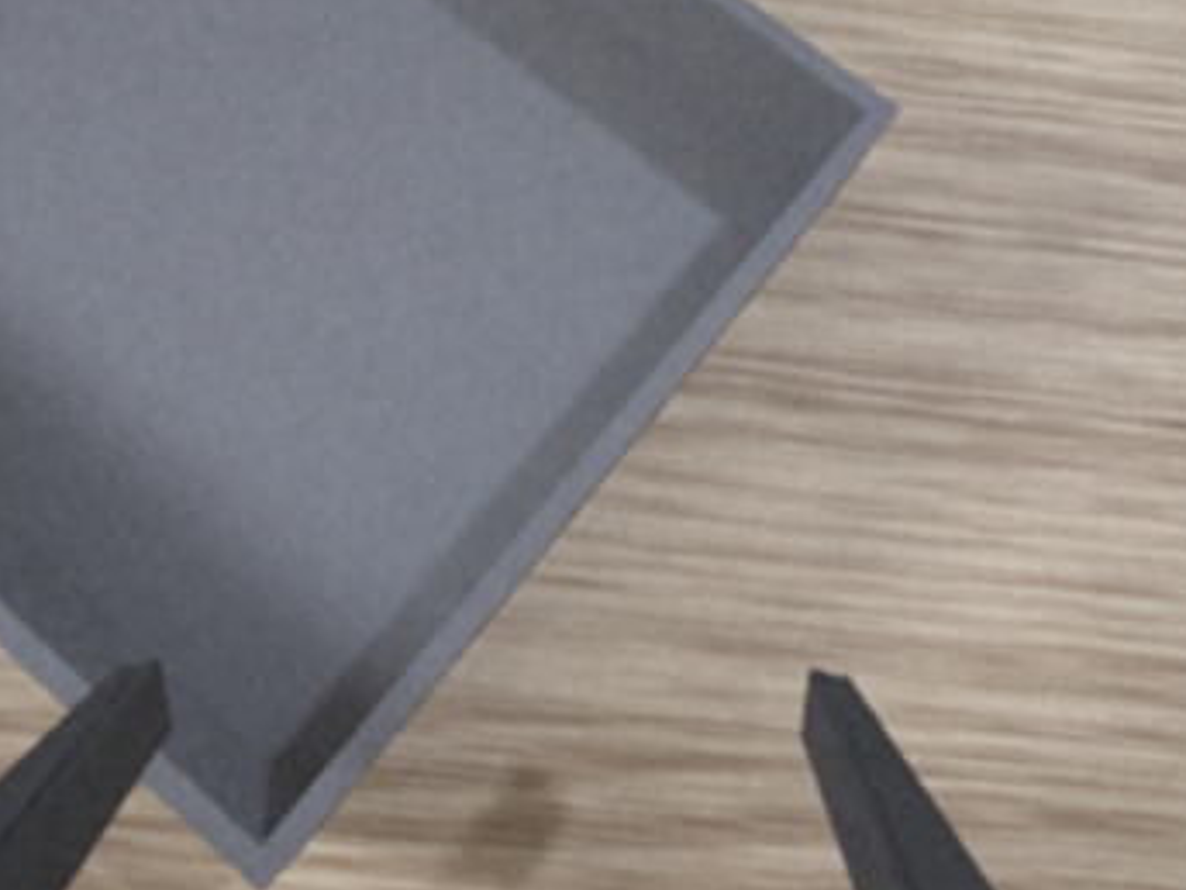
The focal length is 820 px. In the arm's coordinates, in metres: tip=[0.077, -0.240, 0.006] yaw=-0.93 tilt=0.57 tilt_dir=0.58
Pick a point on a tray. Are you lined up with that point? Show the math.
Tray: pixel (156, 163)
Where the gripper would land: (501, 666)
Error right in the image ≈ -0.096 m
Error up in the image ≈ 0.126 m
Image right, in the arm's axes = (cos(yaw), sin(yaw)) = (cos(-0.93), sin(-0.93)) = (0.598, -0.802)
Image up, in the arm's axes = (-sin(yaw), cos(yaw)) = (0.802, 0.598)
Move = error right · image right + error up · image up = -0.096 · (0.598, -0.802) + 0.126 · (0.802, 0.598) = (0.044, 0.152) m
New position = tip + move = (0.077, -0.240) + (0.044, 0.152) = (0.121, -0.088) m
Length of the move = √(0.044² + 0.152²) = 0.158 m
Lined up (within 0.02 m)? 0.158 ≥ 0.02, so no
